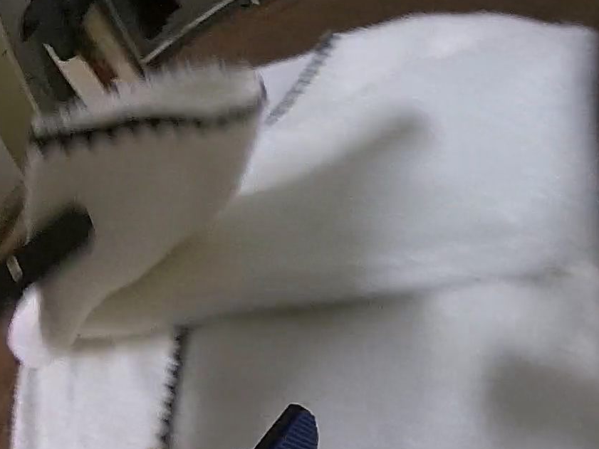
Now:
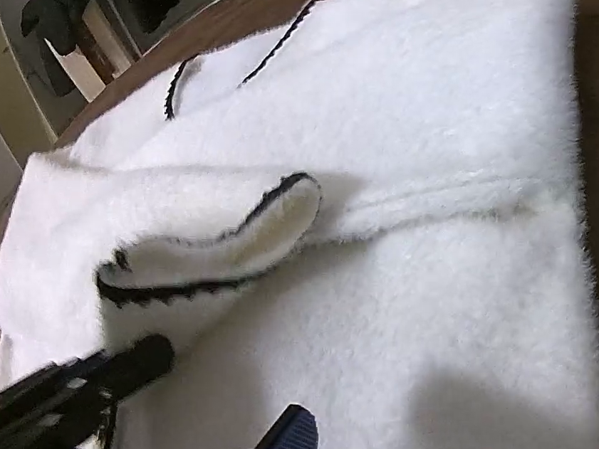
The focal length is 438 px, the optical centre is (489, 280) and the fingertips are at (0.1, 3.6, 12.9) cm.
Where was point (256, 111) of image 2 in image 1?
[288, 153]
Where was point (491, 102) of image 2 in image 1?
[526, 166]
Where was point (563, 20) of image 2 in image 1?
[592, 79]
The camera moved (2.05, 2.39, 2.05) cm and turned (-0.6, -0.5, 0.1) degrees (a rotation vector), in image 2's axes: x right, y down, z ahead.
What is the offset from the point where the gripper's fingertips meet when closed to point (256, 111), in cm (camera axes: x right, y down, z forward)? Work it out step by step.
Same point in image 1: (288, 153)
Lens distortion: too large to triangulate
Depth ≈ 23.6 cm
Right of the camera ≈ -15.0 cm
Down from the camera ≈ -10.8 cm
Offset = (right, down, depth) - fingertips = (-15.0, -10.8, 23.6) - (0.1, 3.6, 12.9) = (-15.1, -14.4, 10.7) cm
If I closed now, would that point be between the fingertips? no
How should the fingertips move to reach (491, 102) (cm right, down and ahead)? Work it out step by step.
Same point in image 1: (526, 166)
Lens distortion: too large to triangulate
Depth ≈ 20.2 cm
Right of the camera ≈ 0.1 cm
Down from the camera ≈ -8.7 cm
Offset = (right, down, depth) - fingertips = (0.1, -8.7, 20.2) - (0.1, 3.6, 12.9) = (0.0, -12.3, 7.3) cm
If I closed now, would that point be between the fingertips? no
